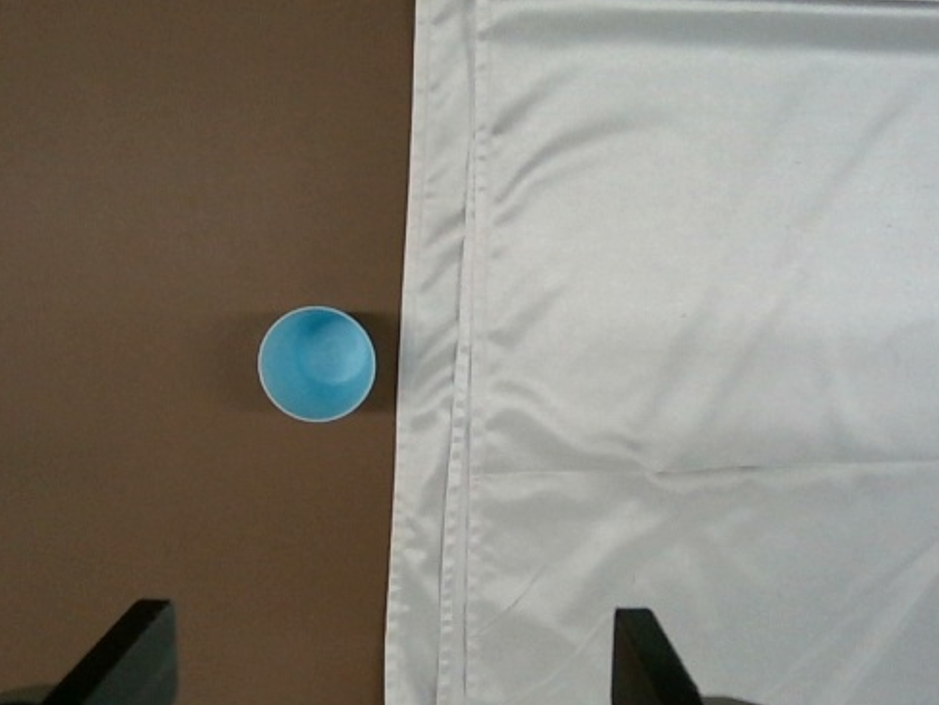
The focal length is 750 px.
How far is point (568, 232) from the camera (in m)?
0.560
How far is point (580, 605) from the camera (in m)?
0.595
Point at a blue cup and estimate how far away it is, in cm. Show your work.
Location: (318, 363)
Edge pixels: (258, 365), (376, 365)
Apparent size = 376 - 258 = 118 px
Real size ≈ 8.7 cm
Depth = focal length × real size / apparent size = 750 × 8.7 / 118 = 55.3 cm
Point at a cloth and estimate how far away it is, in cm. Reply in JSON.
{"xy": [745, 370], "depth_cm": 57.5}
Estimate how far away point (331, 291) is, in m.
0.565
